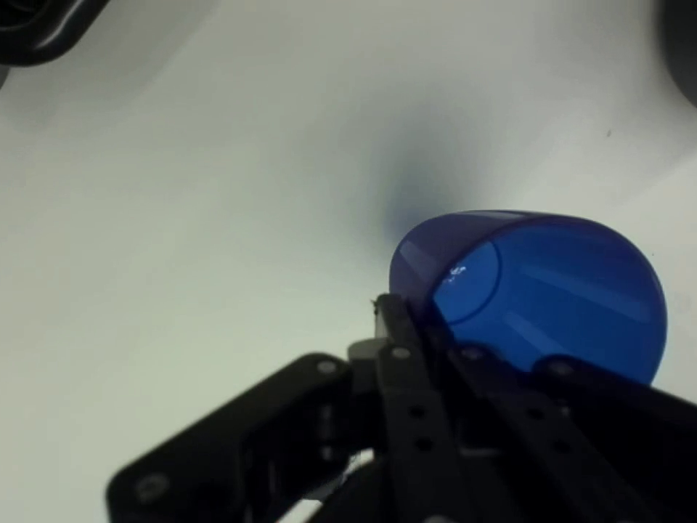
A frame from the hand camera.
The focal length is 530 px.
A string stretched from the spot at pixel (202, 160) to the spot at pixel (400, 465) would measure 19.2 centimetres.
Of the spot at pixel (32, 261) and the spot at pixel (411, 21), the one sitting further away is the spot at pixel (32, 261).
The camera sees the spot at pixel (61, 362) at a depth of 29.3 centimetres.
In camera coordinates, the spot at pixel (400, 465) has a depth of 8.5 centimetres.
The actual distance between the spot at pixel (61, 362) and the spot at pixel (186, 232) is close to 11.6 centimetres.
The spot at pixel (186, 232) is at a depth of 25.9 centimetres.
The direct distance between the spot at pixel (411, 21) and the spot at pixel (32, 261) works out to 21.5 centimetres.
